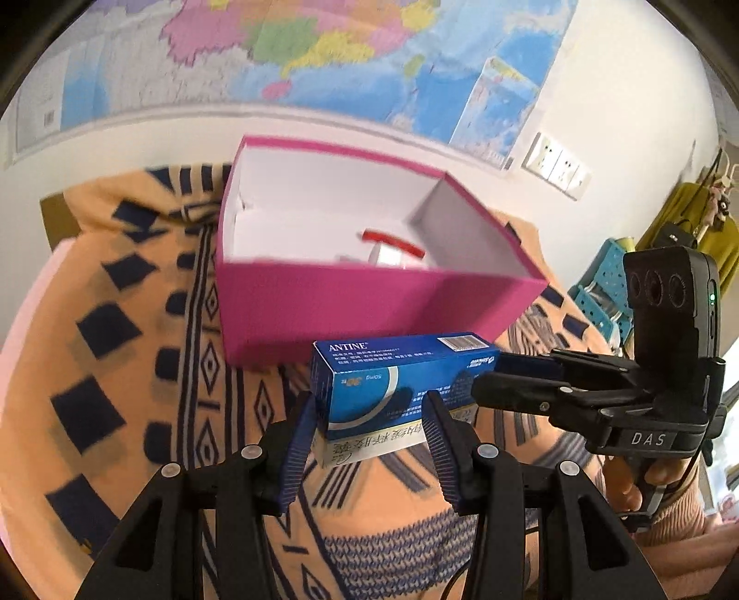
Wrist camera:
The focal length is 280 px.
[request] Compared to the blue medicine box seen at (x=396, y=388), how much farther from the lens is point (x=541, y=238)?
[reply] 48 centimeters
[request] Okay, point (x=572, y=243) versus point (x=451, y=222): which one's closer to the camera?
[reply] Point (x=451, y=222)
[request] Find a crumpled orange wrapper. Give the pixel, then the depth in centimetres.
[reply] No crumpled orange wrapper visible
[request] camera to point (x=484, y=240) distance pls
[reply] 32 centimeters
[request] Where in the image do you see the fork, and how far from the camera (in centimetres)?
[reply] No fork in this image
